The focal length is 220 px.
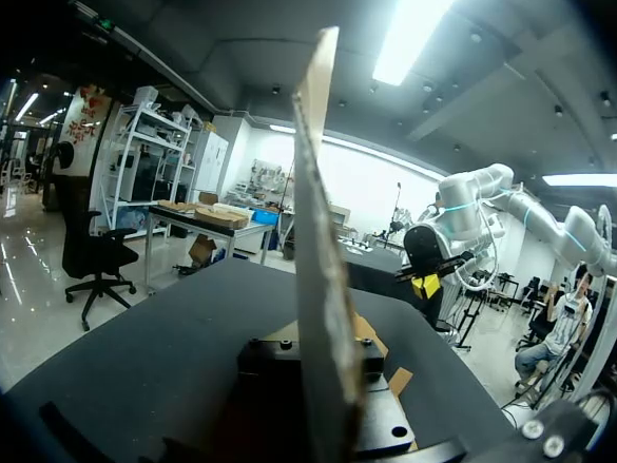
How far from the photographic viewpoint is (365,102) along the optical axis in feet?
12.173

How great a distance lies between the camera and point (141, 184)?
214.7 cm

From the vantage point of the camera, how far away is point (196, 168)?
3345mm

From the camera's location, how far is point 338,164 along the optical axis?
4.779 meters

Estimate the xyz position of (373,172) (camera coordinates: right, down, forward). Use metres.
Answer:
(1.483, -1.356, 4.783)

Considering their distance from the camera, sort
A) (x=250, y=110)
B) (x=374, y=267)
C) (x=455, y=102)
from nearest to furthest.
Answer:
(x=374, y=267) < (x=455, y=102) < (x=250, y=110)

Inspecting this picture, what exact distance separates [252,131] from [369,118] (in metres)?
2.659

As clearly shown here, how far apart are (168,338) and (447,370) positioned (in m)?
0.535

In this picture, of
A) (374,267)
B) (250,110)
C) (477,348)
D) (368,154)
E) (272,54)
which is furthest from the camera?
(368,154)

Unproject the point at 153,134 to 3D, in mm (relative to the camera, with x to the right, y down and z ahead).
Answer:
(-1996, -1281, 2147)

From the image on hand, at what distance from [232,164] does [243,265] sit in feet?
13.668

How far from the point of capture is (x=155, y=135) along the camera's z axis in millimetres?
2189

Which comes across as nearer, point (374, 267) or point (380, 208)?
point (374, 267)

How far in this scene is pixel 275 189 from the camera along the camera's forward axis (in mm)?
4790

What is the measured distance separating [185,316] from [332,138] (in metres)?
4.570

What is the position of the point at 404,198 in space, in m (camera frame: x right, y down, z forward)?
(2.227, -0.778, 4.792)

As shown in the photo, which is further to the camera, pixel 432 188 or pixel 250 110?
pixel 432 188

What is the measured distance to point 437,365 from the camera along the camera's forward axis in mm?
349

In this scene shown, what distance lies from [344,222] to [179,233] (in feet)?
10.512

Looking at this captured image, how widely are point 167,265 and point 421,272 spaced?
2564 mm

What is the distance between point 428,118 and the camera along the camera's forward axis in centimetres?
289.9

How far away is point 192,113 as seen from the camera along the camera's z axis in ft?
9.153

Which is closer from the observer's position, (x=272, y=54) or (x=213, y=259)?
(x=213, y=259)
